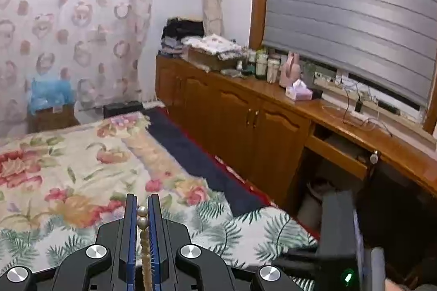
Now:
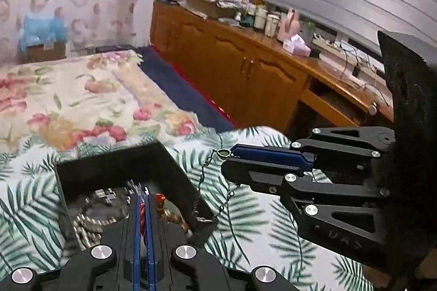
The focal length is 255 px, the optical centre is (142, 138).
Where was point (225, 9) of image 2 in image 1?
[226, 61]
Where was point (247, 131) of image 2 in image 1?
[251, 215]
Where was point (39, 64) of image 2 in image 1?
[51, 133]
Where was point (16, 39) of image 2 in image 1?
[25, 101]
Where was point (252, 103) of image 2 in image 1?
[260, 153]
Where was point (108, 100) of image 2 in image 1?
[120, 171]
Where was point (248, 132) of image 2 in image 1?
[251, 217]
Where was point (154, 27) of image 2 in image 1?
[158, 81]
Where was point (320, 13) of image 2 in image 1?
[319, 51]
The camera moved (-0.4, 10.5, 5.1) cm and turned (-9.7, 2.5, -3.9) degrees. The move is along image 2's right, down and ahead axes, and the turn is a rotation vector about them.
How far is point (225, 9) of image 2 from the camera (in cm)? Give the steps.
Same point in image 1: (226, 61)
Lens distortion: too large to triangulate
Depth ~ 151.8 cm
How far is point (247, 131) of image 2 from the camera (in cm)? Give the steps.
Same point in image 1: (251, 215)
Lens distortion: too large to triangulate
Depth ~ 44.5 cm
